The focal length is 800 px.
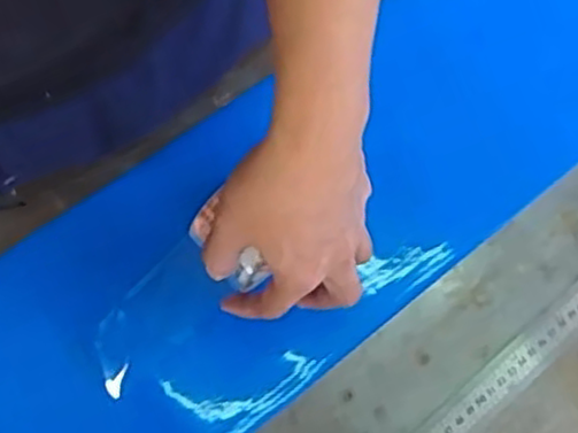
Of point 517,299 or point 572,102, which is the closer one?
point 517,299

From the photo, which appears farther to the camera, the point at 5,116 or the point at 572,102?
the point at 572,102

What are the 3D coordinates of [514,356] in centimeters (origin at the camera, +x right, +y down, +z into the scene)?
(15.3, 9.4, 55.5)

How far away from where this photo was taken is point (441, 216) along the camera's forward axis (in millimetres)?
708

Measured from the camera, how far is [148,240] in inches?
22.22

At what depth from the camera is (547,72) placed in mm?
721

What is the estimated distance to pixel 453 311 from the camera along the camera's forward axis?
0.565 metres

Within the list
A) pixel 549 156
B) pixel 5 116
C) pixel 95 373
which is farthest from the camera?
pixel 549 156

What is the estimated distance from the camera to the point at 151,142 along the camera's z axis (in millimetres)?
597

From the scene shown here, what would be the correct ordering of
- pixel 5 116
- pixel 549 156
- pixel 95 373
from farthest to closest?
pixel 549 156, pixel 95 373, pixel 5 116

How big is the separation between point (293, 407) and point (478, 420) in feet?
0.404

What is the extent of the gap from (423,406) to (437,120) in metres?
0.301

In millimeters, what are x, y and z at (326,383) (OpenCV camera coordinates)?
(25, 111, 550)

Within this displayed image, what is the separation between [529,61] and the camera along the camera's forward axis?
2.397 feet

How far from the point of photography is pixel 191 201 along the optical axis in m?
0.564

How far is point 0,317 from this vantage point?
0.551 meters

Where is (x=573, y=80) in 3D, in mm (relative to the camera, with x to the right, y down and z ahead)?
(255, -122, 705)

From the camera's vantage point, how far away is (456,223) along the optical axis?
70.7cm

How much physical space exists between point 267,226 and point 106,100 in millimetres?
147

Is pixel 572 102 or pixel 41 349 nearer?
pixel 41 349

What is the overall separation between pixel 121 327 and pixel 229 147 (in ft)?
0.472

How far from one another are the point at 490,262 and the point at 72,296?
294 mm

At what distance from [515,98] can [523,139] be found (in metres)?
0.043
